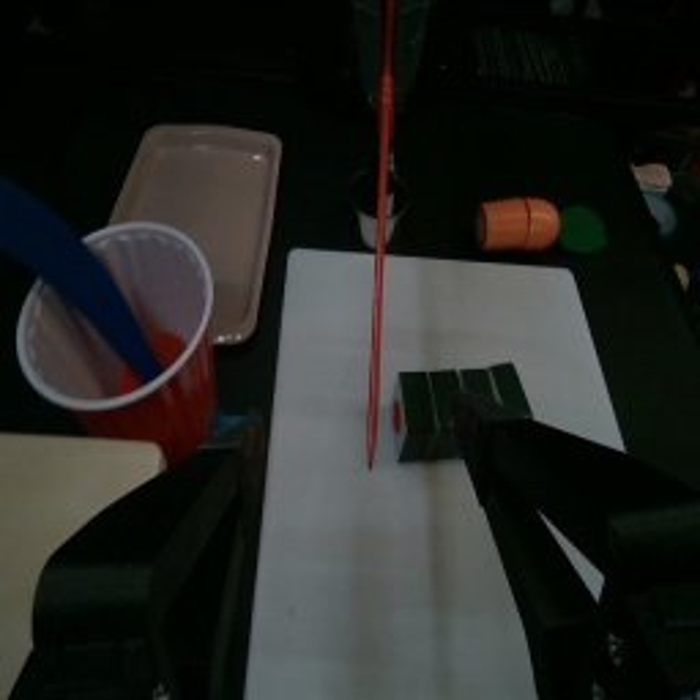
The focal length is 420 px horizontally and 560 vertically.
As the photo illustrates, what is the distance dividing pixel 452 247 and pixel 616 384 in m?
0.16

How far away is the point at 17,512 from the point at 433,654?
21.6 centimetres

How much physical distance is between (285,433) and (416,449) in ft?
0.31

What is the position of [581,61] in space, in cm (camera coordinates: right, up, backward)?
(31.9, 30.8, -57.8)

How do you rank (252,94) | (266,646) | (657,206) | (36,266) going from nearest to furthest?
(36,266)
(266,646)
(252,94)
(657,206)

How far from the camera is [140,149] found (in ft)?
1.39

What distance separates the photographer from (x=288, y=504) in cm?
28.1

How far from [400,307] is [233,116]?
27.0 cm

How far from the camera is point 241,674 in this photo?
23.9 cm

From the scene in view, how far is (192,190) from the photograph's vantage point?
41.6cm

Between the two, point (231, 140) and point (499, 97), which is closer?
point (231, 140)

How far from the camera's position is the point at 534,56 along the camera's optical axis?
572 millimetres

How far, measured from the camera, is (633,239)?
1.368ft

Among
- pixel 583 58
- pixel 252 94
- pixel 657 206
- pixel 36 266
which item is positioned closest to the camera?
pixel 36 266

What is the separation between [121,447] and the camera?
0.18m

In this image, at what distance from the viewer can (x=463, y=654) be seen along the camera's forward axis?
247mm

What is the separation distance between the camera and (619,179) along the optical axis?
458 mm

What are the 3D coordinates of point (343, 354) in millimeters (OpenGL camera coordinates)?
(-6, 2, -336)

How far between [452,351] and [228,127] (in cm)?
30.0

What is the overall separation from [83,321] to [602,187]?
491 millimetres

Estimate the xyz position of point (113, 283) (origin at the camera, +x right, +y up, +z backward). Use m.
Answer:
(-0.138, 0.033, -0.243)

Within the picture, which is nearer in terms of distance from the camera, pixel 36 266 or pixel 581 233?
pixel 36 266

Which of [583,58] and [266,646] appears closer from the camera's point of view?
[266,646]
